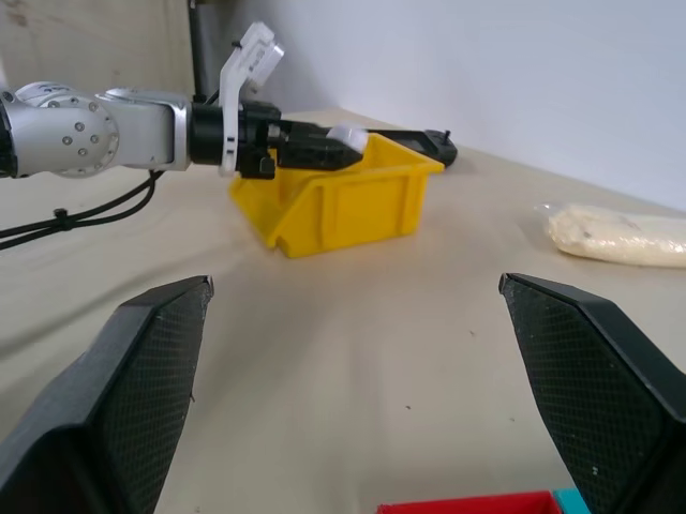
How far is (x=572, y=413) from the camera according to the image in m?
0.073

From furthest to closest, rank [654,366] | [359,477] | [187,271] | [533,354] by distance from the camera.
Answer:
1. [187,271]
2. [359,477]
3. [533,354]
4. [654,366]

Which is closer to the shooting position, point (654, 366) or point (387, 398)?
point (654, 366)

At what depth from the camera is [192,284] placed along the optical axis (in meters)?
0.094

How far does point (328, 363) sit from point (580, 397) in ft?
0.675

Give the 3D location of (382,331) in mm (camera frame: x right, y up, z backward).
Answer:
(32, -52, -297)

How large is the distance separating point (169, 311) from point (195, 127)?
0.876 feet

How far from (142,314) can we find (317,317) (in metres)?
0.236

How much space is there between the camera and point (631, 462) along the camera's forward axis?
0.198 feet

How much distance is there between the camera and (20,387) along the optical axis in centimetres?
23.8

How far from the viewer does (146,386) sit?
6.6 centimetres

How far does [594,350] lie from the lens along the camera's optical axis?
0.068 meters

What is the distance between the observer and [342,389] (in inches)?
9.81

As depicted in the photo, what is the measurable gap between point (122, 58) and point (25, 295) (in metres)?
0.841

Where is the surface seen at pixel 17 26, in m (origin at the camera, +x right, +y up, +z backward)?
(-0.623, 0.451, -0.819)

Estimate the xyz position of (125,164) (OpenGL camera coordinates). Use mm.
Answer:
(-151, 66, -300)

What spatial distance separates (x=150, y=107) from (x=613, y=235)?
427 mm

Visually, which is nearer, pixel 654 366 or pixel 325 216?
pixel 654 366

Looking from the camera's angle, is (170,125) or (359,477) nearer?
(359,477)

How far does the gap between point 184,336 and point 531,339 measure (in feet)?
0.234

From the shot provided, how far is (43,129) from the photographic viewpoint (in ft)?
0.833

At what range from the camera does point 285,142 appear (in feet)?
1.090

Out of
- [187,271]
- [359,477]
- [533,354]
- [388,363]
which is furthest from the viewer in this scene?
[187,271]
